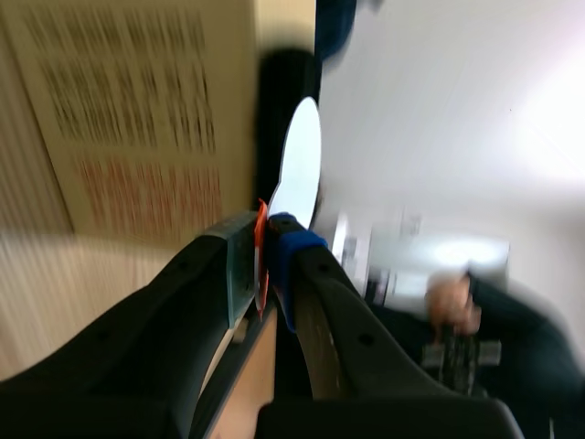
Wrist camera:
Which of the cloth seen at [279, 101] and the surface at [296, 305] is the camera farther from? the cloth seen at [279, 101]
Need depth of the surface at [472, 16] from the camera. about 105.1 centimetres
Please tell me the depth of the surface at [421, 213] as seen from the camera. about 242.6 centimetres
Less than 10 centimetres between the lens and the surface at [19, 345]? no
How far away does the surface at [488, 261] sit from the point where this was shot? about 231.3 centimetres
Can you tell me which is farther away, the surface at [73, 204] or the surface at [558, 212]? the surface at [558, 212]
